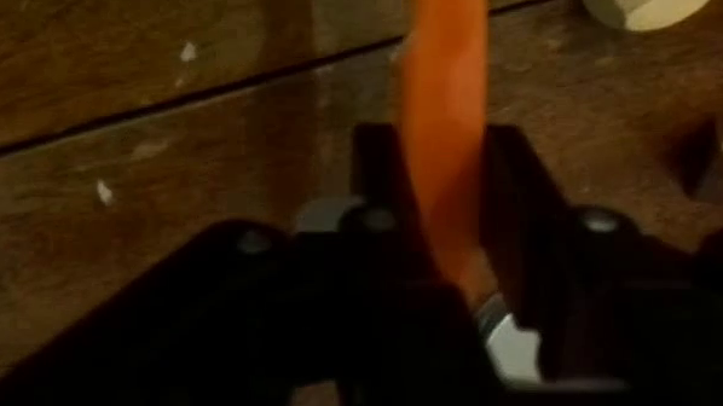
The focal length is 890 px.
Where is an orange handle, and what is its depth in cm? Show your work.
Location: (445, 42)
Endpoints: (401, 92), (485, 90)
Span in the image = √((485 − 401)² + (92 − 90)²) = 84 px
Actual span ≈ 1.5 cm
Depth = focal length × actual span / span in the image = 890 × 1.5 / 84 = 15.9 cm
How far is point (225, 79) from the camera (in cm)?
22.0
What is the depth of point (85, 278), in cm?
22.0
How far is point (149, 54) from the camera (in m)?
0.216
